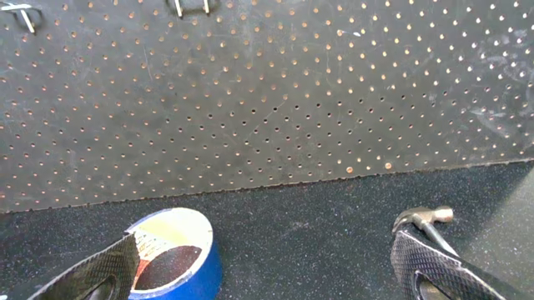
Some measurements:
- end effector tip to the hammer distance: 23.9 cm
- end effector tip to the blue tape roll distance: 13.9 cm
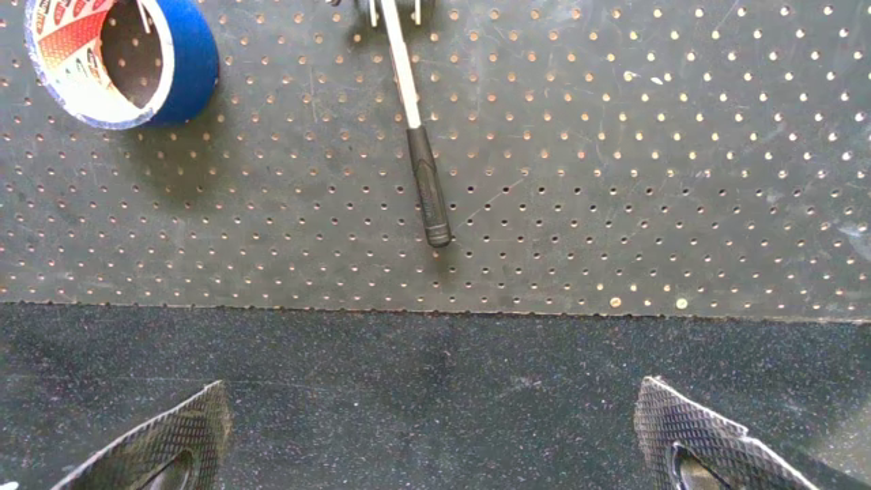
- end effector tip to the tape roll distance: 33.8 cm
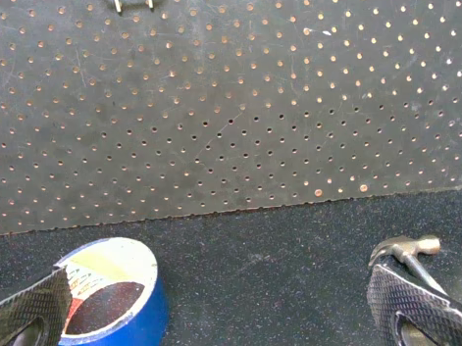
- end effector tip to the blue tape roll distance: 14.0 cm
